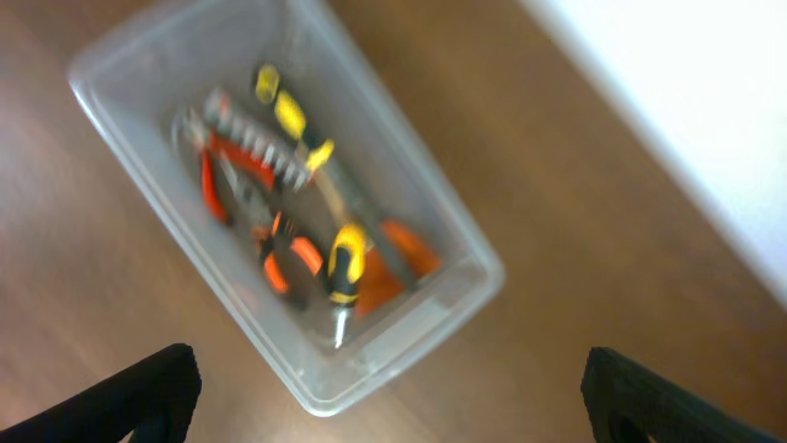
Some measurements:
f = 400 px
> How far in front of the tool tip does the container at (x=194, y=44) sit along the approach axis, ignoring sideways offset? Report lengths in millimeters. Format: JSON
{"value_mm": 350}
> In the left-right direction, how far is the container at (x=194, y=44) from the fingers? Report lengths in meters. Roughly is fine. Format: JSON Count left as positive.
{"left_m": 0.19}
